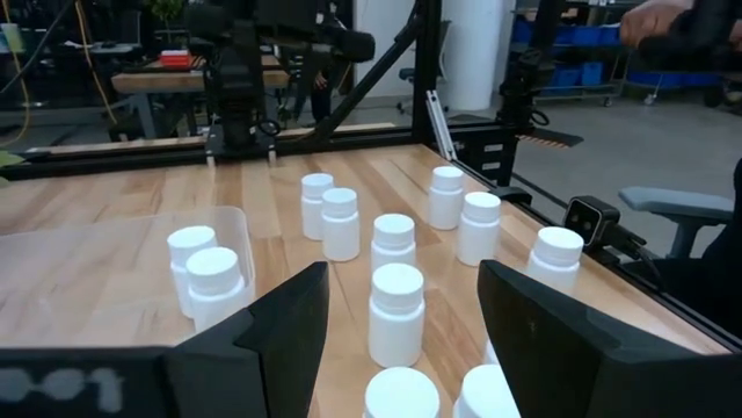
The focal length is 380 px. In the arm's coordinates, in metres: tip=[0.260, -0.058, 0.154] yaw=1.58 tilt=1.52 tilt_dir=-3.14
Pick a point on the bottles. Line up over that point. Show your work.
Bottles: pixel (395, 312)
Going straight down, the gripper lands: below the picture
Error right in the picture ≈ 0.004 m
Error up in the picture ≈ 0.114 m
Picture right, in the arm's axes = (cos(yaw), sin(yaw)) = (cos(1.58), sin(1.58)) = (-0.009, 1.000)
Picture up, in the arm's axes = (-sin(yaw), cos(yaw)) = (-1.000, -0.009)
Move = error right × picture right + error up × picture up = 0.004 × (-0.009, 1.000) + 0.114 × (-1.000, -0.009) = (-0.114, 0.003) m
Target = tip + move = (0.260, -0.058) + (-0.114, 0.003) = (0.146, -0.055) m
Length of the move = √((-0.114)² + 0.003²) = 0.114 m
Lined up to begin with (within 0.02 m)? 0.114 ≥ 0.02, so no
